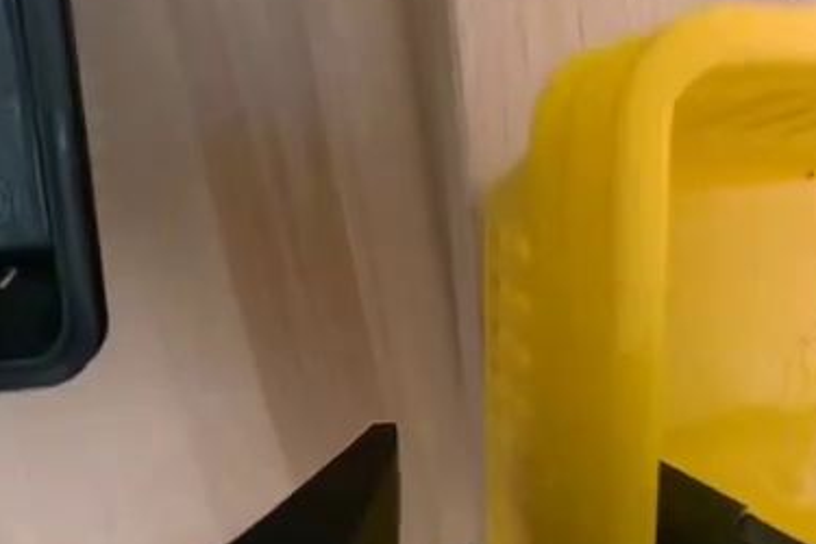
### Should the robot shift its gripper right or left to make more space between the gripper and the yellow basket at pixel [806, 268]?
Left.

### Is the gripper's fingertip position short of the yellow basket at pixel [806, 268] after moving 1 centimeter forward?
Yep.

